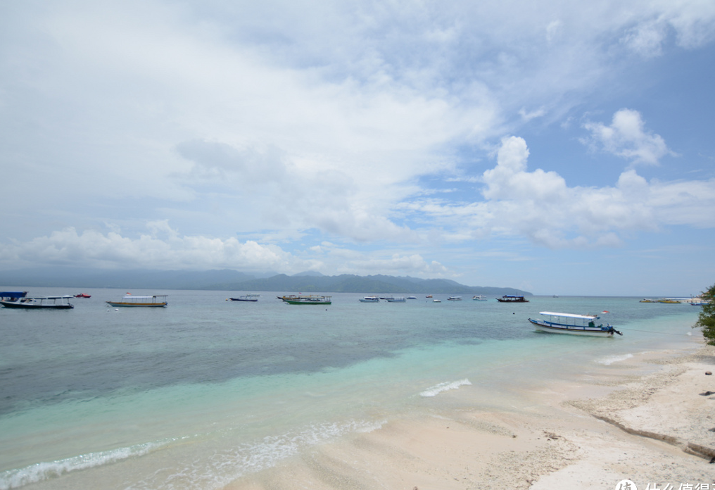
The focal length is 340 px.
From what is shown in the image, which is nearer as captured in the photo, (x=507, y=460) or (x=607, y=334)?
(x=507, y=460)

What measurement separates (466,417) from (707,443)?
6.80 meters

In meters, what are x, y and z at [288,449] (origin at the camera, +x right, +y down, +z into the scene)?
(-2.20, 6.52, 10.57)

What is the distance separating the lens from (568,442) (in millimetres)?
10455

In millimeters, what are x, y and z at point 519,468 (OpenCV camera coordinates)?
(4273, 5943, 8861)

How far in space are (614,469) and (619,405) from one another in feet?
24.7

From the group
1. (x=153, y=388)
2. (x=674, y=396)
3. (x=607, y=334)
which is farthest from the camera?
(x=607, y=334)

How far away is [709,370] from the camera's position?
63.7 feet

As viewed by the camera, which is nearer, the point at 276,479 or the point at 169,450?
the point at 276,479

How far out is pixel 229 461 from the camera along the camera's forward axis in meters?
9.82

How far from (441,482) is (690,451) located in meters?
7.06

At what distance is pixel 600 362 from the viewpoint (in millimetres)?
24863

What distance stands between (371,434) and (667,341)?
40819 mm

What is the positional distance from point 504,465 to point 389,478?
3.19 m

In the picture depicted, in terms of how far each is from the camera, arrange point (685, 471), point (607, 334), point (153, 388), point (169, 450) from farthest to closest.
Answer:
point (607, 334) > point (153, 388) > point (169, 450) > point (685, 471)

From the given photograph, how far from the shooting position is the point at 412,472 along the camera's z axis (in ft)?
30.0

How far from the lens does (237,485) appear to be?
859cm

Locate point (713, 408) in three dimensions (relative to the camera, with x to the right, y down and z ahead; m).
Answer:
(12.84, 5.98, 12.23)

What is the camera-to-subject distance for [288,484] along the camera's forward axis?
8.65m

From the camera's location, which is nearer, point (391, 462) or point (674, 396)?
point (391, 462)

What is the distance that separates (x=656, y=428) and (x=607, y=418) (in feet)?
5.36

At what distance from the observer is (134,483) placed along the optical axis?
8764 mm

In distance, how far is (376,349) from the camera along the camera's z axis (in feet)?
98.6
